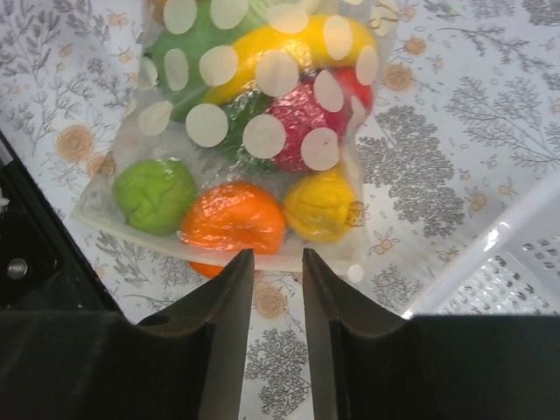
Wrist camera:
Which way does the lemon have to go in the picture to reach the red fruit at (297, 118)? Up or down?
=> up
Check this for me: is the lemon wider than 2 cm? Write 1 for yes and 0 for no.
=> 1
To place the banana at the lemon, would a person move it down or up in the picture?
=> down
